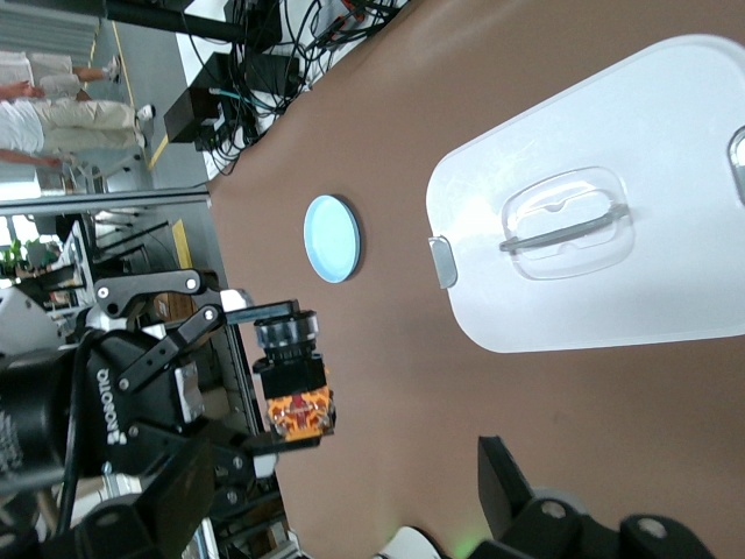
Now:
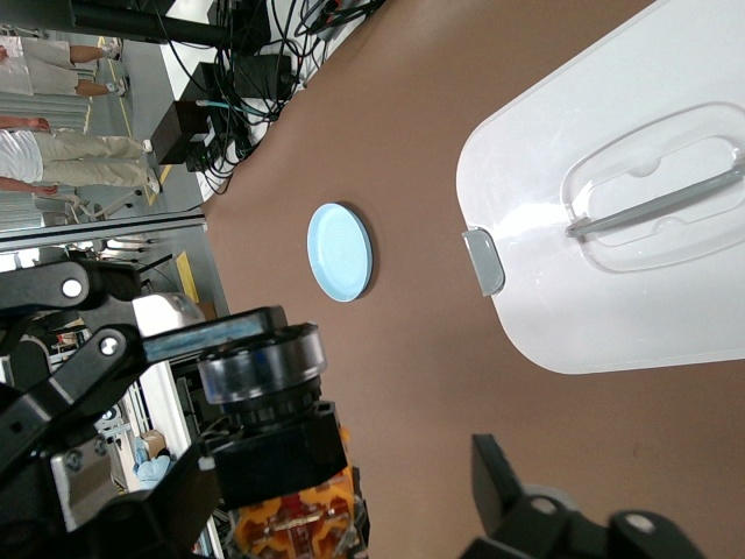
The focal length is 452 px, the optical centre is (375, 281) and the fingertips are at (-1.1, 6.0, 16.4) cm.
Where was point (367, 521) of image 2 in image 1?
[334, 413]
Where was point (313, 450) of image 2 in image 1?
[309, 375]
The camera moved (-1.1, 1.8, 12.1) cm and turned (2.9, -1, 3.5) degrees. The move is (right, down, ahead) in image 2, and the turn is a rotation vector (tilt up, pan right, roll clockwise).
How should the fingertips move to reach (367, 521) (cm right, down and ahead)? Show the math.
Match in image 1: (334, 413)
Lens distortion: small
Corrected for the turn = (334, 413) rotated by (-2.9, 1, -3.5) degrees = (350, 440)
Disparity in y = 440 - 521 = -81 px
Pixels from centre = 440 - 281 = 159 px
Depth = (focal length · move down - pixels from centre · move ahead) / disparity = (452 · 1.8 - 159 · 12.1) / (-81) = (813.6 - 1923.9) / (-81) = -1110.3 / (-81) = 13.7 cm
Right of the camera = (x - centre x) · depth / focal length = (367 - 375) · 13.7 / 452 = -0.2 cm
Down from the camera = (y - centre y) · depth / focal length = (521 - 281) · 13.7 / 452 = 7.3 cm
Offset = (right, down, depth) - fingertips = (-0.2, 7.3, 13.7) - (-1.1, 6.0, 16.4) = (0.9, 1.3, -2.7) cm
Between the fingers? maybe
